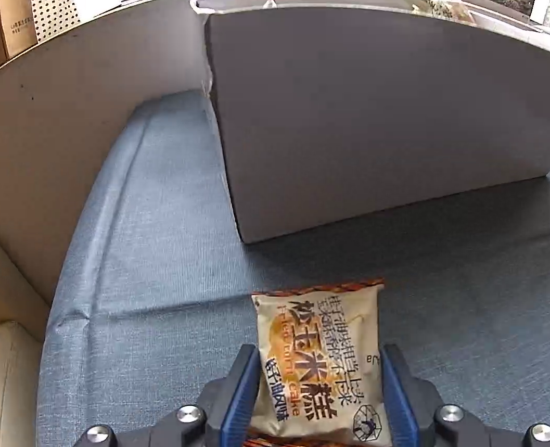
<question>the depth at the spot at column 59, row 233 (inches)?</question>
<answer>19 inches</answer>
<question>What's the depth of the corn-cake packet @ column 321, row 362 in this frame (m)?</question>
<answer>0.10 metres</answer>
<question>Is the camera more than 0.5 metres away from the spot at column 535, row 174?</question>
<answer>no</answer>
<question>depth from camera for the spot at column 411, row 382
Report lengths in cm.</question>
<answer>8 centimetres</answer>
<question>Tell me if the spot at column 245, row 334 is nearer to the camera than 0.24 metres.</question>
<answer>yes</answer>
